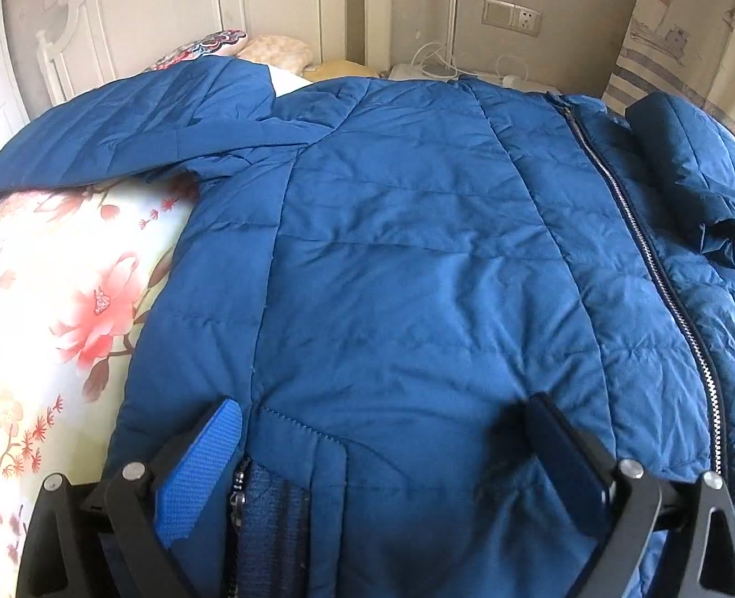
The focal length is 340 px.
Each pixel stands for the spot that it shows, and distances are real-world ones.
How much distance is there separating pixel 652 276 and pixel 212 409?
225 mm

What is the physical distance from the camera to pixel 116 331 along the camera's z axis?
0.139m

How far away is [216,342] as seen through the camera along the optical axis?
0.405 ft

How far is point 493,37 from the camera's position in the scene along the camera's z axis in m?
0.738

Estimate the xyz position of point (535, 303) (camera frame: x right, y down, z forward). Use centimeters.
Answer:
(7.2, 0.2, 13.3)

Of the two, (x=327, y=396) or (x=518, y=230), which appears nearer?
(x=327, y=396)

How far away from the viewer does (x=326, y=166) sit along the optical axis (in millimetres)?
189

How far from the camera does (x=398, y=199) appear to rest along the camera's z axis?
172 mm

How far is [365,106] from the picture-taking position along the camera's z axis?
0.242 meters

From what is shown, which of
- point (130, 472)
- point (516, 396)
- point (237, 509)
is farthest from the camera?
point (516, 396)

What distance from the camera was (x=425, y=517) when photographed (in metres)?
0.091

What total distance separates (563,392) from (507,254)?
6.9 cm

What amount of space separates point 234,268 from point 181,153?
0.092 m

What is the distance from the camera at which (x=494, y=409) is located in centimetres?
11.2

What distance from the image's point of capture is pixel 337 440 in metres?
0.106

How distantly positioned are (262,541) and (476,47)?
113.5 centimetres

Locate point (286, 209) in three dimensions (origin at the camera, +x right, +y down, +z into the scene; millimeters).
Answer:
(-42, -46, 168)

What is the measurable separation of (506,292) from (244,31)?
1.124 meters

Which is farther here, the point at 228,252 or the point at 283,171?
the point at 283,171

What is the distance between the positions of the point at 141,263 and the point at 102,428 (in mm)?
97

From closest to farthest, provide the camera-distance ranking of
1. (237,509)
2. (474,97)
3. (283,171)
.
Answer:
(237,509) < (283,171) < (474,97)

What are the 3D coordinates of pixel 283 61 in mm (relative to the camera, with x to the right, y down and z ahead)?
(-223, -611, 707)

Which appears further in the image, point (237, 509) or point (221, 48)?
point (221, 48)
